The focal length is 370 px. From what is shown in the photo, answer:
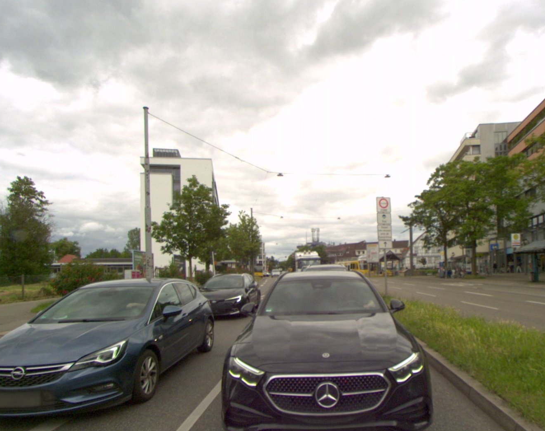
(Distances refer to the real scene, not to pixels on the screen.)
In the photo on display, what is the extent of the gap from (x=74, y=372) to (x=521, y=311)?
14.2 m

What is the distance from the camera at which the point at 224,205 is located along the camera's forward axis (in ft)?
102

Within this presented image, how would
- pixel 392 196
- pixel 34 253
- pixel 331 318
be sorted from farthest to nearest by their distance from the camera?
1. pixel 34 253
2. pixel 392 196
3. pixel 331 318

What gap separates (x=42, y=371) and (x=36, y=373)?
0.33 ft

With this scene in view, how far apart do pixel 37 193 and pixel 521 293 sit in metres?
60.9

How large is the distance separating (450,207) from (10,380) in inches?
1750

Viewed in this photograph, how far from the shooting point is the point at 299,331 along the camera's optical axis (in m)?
4.03

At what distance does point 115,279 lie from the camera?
17.0 m

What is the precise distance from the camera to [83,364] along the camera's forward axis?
12.9ft

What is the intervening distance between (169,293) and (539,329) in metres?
9.30

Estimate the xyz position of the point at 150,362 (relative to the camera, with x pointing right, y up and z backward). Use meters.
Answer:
(-1.50, -1.87, -4.74)

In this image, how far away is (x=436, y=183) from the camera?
40.5 m

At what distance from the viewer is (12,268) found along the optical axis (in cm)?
5007

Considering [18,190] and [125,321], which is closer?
[125,321]

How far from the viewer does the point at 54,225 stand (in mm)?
54081

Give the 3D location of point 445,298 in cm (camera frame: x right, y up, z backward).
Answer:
(889, -418, -1776)

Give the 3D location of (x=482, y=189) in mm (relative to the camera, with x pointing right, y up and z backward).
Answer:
(20441, 2513, -34623)

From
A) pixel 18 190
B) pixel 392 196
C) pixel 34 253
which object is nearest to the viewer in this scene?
pixel 392 196

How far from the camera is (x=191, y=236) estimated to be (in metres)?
28.2

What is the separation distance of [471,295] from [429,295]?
7.49 ft

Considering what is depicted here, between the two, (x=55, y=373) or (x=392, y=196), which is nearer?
(x=55, y=373)

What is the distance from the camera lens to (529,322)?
9.88 m

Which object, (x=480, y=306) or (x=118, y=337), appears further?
(x=480, y=306)
